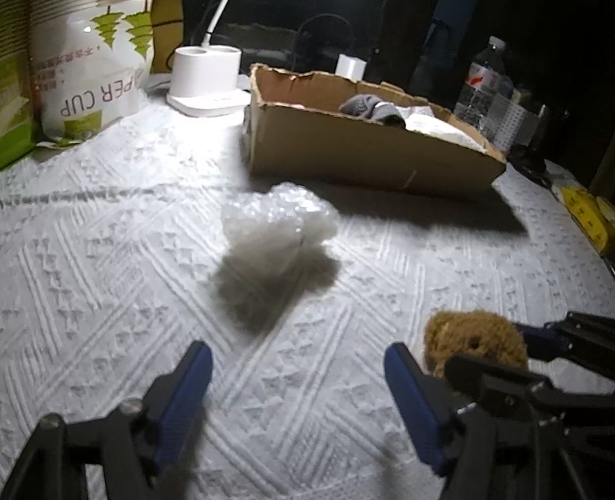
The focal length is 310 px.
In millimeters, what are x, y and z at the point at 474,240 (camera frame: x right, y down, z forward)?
(160, -11, 260)

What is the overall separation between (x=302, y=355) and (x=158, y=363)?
0.07 metres

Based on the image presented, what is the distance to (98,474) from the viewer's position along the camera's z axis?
76 mm

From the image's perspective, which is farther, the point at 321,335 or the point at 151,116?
the point at 151,116

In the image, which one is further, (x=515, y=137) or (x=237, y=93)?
(x=515, y=137)

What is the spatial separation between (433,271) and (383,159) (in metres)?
0.10

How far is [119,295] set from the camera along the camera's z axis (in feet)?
0.46

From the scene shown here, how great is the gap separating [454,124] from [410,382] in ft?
1.21

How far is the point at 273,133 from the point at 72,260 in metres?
0.17

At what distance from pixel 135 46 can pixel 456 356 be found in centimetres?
38.6

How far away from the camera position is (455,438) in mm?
64

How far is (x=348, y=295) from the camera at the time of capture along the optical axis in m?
0.18

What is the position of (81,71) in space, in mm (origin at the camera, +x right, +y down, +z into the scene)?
(-212, -176, 191)

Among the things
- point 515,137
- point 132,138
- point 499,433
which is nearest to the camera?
point 499,433

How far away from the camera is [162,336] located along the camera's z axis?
132 mm

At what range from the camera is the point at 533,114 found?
0.49m

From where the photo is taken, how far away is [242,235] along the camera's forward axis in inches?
5.85

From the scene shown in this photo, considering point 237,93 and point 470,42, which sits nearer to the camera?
point 237,93

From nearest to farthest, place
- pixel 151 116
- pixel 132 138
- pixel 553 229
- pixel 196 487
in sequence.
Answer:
pixel 196 487
pixel 132 138
pixel 151 116
pixel 553 229

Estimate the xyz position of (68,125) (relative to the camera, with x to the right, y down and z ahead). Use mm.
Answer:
(-241, -134, 219)

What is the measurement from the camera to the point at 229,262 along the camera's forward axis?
175 mm

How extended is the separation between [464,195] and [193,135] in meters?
0.29

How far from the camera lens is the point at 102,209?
0.592 ft
